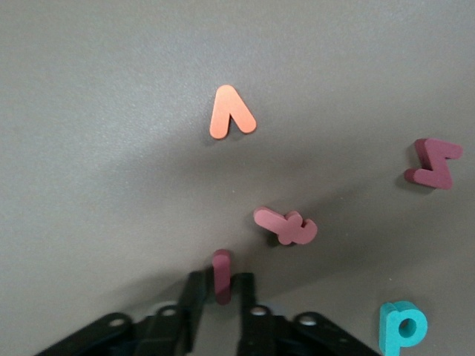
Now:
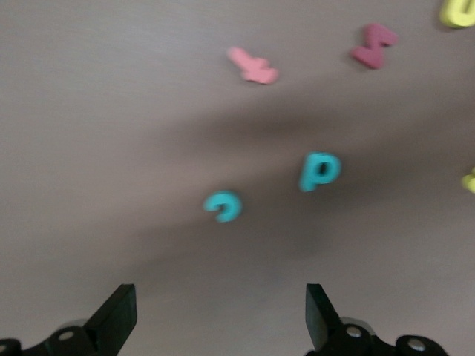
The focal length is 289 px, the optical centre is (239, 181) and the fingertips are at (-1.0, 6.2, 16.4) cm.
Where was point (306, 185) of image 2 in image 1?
[391, 352]
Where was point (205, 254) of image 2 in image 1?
out of view
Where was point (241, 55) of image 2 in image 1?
[269, 217]
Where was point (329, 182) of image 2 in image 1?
[417, 343]
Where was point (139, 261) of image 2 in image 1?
out of view
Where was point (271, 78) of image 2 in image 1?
[311, 237]
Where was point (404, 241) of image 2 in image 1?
out of view
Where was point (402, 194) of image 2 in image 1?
out of view
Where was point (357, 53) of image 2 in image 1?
[415, 177]
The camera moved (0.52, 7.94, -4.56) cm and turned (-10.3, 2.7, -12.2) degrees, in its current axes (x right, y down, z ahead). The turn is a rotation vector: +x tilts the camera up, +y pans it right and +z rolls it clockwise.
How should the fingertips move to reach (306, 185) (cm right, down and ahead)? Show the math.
In image 1: (391, 352)
Lens distortion: small
With the camera's turn undone = (391, 352) rotated by (10.3, -2.7, 12.2) degrees = (332, 309)
Shift in y = 309 - 185 = 124 px
Pixels from centre = 309 - 181 = 128 px
Depth = (focal length * move down - pixels from centre * move ahead) / shift = (289 * 7.94 - 128 * (-4.56)) / 124 = (2294.66 - (-583.68)) / 124 = 2878.34 / 124 = 23.2 cm
Right of the camera = (x - centre x) * depth / focal length = (306 - 239) * 23.2 / 289 = 5.4 cm
Down from the camera = (y - centre y) * depth / focal length = (185 - 181) * 23.2 / 289 = 0.3 cm
From the fingertips = (right, down, depth) - fingertips = (5.4, 0.3, 23.2) - (-1.0, 6.2, 16.4) = (6.4, -5.9, 6.8) cm
Is that point where the fingertips would close? no
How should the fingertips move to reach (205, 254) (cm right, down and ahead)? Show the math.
In image 1: out of view, so can't triangulate
Depth ≈ 25.2 cm
Right of the camera = (x - centre x) * depth / focal length = (205 - 239) * 25.2 / 289 = -3.0 cm
Down from the camera = (y - centre y) * depth / focal length = (254 - 181) * 25.2 / 289 = 6.4 cm
From the fingertips = (right, down, depth) - fingertips = (-3.0, 6.4, 25.2) - (-1.0, 6.2, 16.4) = (-2.0, 0.2, 8.8) cm
Is that point where the fingertips would close? no
